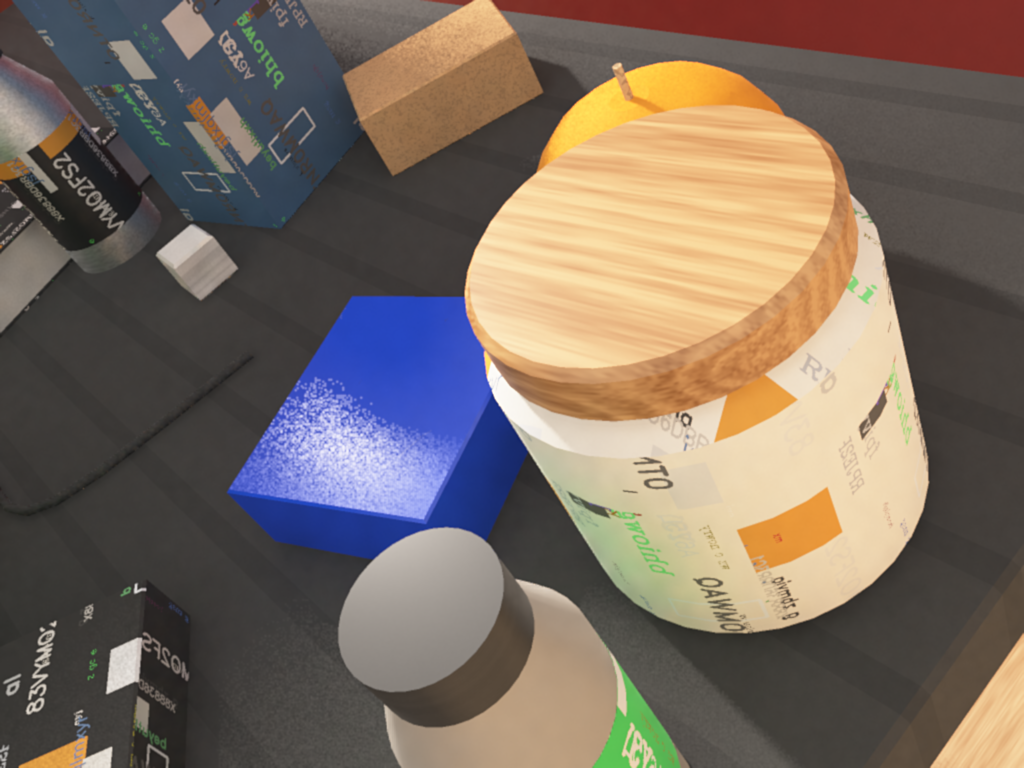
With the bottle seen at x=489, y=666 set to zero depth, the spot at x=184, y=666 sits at 14.6cm.
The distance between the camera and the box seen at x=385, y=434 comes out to 30.2cm.
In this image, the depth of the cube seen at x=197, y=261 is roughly 44.2cm.
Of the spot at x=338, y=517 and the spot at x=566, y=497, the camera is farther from the spot at x=338, y=517.
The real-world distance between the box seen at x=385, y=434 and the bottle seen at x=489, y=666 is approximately 14.5cm.
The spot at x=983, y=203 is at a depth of 30.7cm.
